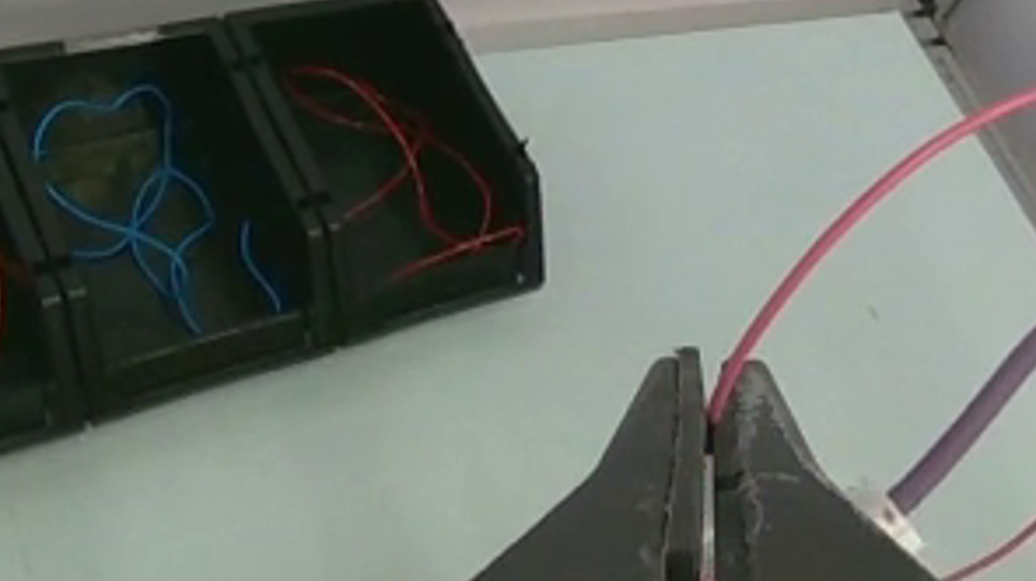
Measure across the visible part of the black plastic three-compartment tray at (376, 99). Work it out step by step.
Physical size ≈ 18.2 cm
Opposite edges: (62, 42), (171, 397)
Size in pixels = √((171 − 62)² + (397 − 42)²) = 371 px
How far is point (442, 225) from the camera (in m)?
0.772
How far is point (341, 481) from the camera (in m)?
0.679
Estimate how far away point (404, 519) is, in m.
0.680
